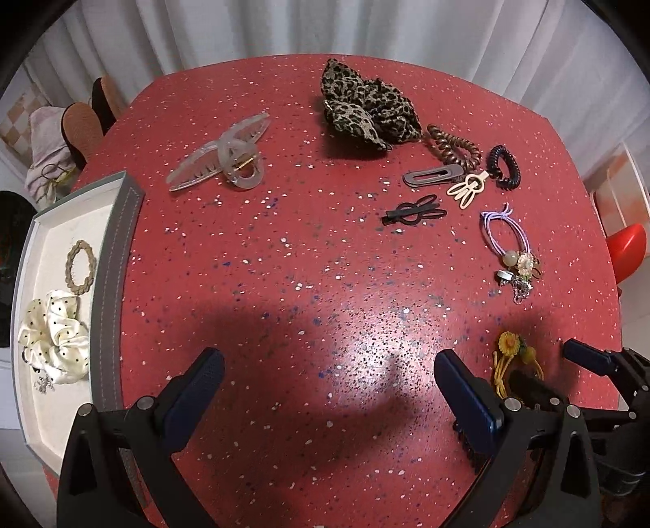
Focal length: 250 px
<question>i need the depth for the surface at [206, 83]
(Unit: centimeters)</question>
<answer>About 24.5 centimeters.</answer>
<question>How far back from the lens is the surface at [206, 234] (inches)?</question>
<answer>About 6.6 inches.</answer>
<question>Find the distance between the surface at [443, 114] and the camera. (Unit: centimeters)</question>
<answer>About 22.3 centimeters.</answer>
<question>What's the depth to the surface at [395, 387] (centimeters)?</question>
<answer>About 13.9 centimeters.</answer>
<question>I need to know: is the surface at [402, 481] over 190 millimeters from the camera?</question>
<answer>No.</answer>
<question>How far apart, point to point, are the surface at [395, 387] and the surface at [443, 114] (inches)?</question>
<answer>About 11.2 inches.</answer>
